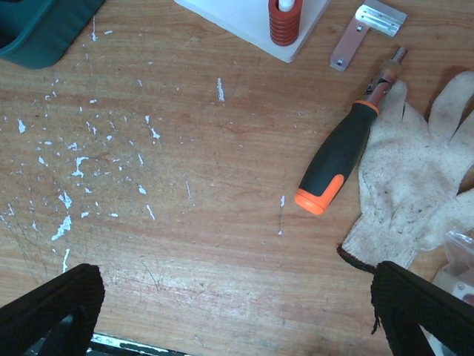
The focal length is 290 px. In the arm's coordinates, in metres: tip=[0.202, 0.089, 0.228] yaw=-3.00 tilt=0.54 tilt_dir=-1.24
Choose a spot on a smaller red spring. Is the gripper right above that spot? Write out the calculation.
Smaller red spring: at (285, 22)
Where the gripper would land: (262, 219)
Error right in the image: about 0.026 m
Error up in the image: about 0.180 m
Image right, in the arm's axes = (cos(yaw), sin(yaw)) = (cos(-3.00), sin(-3.00)) = (-0.990, -0.141)
Image up, in the arm's axes = (-sin(yaw), cos(yaw)) = (0.141, -0.990)
Move = error right * image right + error up * image up = 0.026 * (-0.990, -0.141) + 0.180 * (0.141, -0.990) = (0.000, -0.182) m
Target = tip + move = (0.202, 0.089) + (0.000, -0.182) = (0.202, -0.093) m
Length of the move = sqrt(0.000^2 + (-0.182)^2) = 0.182 m
Lined up (within 0.02 m)? 0.182 >= 0.02, so no
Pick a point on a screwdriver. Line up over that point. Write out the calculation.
Screwdriver: at (337, 159)
Where the gripper would land: (262, 219)
Error right in the image: about 0.071 m
Error up in the image: about 0.059 m
Image right, in the arm's axes = (cos(yaw), sin(yaw)) = (cos(-3.00), sin(-3.00)) = (-0.990, -0.141)
Image up, in the arm's axes = (-sin(yaw), cos(yaw)) = (0.141, -0.990)
Move = error right * image right + error up * image up = 0.071 * (-0.990, -0.141) + 0.059 * (0.141, -0.990) = (-0.062, -0.068) m
Target = tip + move = (0.202, 0.089) + (-0.062, -0.068) = (0.140, 0.021) m
Length of the move = sqrt((-0.062)^2 + (-0.068)^2) = 0.092 m
Lined up before moving (within 0.02 m)? 0.092 >= 0.02, so no
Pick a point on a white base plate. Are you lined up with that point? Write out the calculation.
White base plate: at (244, 15)
Where the gripper would land: (262, 219)
Error right in the image: about -0.016 m
Error up in the image: about 0.218 m
Image right, in the arm's axes = (cos(yaw), sin(yaw)) = (cos(-3.00), sin(-3.00)) = (-0.990, -0.141)
Image up, in the arm's axes = (-sin(yaw), cos(yaw)) = (0.141, -0.990)
Move = error right * image right + error up * image up = -0.016 * (-0.990, -0.141) + 0.218 * (0.141, -0.990) = (0.047, -0.214) m
Target = tip + move = (0.202, 0.089) + (0.047, -0.214) = (0.249, -0.125) m
Length of the move = sqrt(0.047^2 + (-0.214)^2) = 0.219 m
Lined up (within 0.02 m)? 0.219 >= 0.02, so no
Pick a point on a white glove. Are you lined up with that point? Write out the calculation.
White glove: at (415, 185)
Where the gripper would land: (262, 219)
Error right in the image: about 0.149 m
Error up in the image: about 0.033 m
Image right, in the arm's axes = (cos(yaw), sin(yaw)) = (cos(-3.00), sin(-3.00)) = (-0.990, -0.141)
Image up, in the arm's axes = (-sin(yaw), cos(yaw)) = (0.141, -0.990)
Move = error right * image right + error up * image up = 0.149 * (-0.990, -0.141) + 0.033 * (0.141, -0.990) = (-0.143, -0.054) m
Target = tip + move = (0.202, 0.089) + (-0.143, -0.054) = (0.059, 0.035) m
Length of the move = sqrt((-0.143)^2 + (-0.054)^2) = 0.153 m
Lined up (within 0.02 m)? 0.153 >= 0.02, so no
